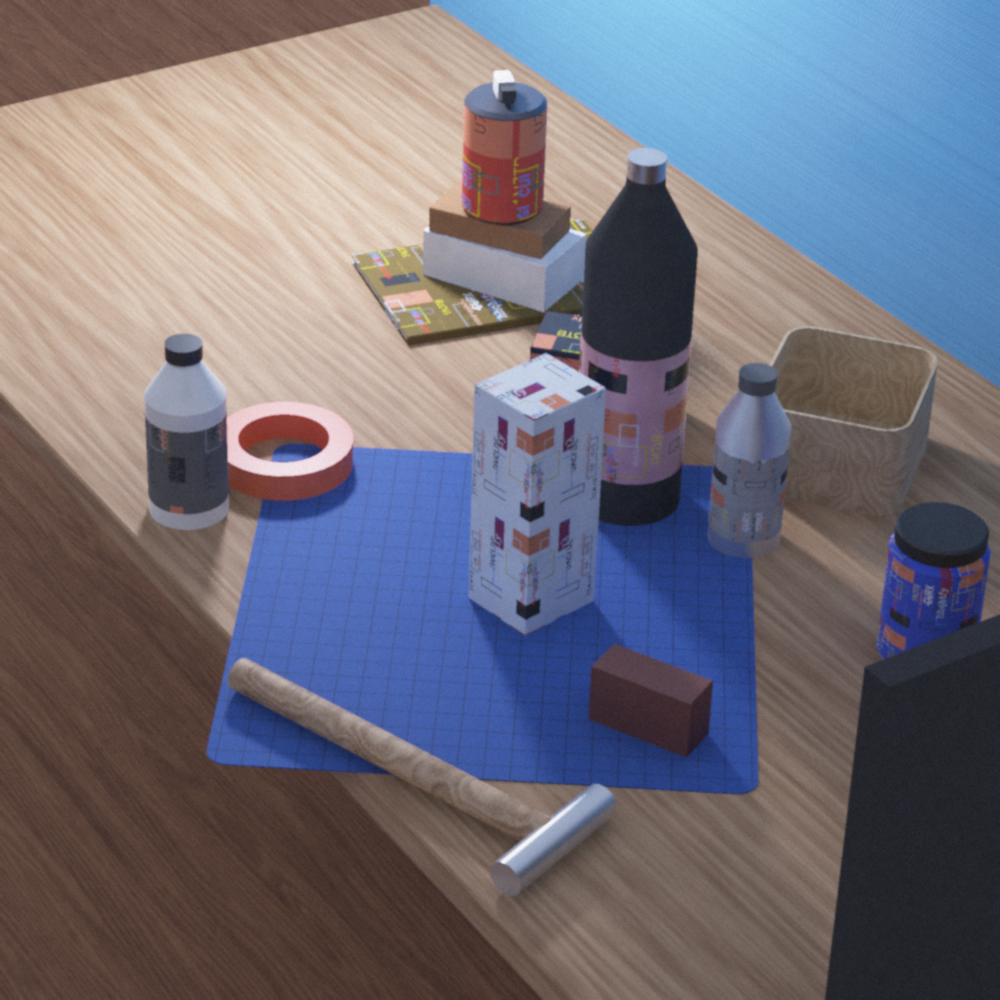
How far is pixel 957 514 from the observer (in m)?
2.220

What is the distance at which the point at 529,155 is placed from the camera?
8.612 ft

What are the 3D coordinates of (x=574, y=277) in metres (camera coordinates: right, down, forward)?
(0.068, -0.203, 2.711)

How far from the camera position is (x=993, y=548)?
239.5 cm

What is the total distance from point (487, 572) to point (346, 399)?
335 mm

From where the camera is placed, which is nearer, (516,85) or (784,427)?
(784,427)

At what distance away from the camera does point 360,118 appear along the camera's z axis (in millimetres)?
3015

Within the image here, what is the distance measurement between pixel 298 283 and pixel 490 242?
18.7cm

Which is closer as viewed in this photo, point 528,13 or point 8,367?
point 8,367

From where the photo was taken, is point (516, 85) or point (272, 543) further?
point (516, 85)

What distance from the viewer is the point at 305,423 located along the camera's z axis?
2.489 metres

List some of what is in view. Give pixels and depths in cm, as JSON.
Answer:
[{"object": "box", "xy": [535, 492], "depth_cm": 220.5}]

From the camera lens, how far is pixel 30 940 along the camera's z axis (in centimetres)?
286.8

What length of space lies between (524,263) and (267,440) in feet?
1.034

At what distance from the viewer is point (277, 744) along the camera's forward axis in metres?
2.154

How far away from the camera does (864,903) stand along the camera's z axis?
1.591m

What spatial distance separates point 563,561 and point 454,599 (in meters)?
0.101

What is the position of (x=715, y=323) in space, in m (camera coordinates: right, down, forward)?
(0.195, -0.160, 2.687)
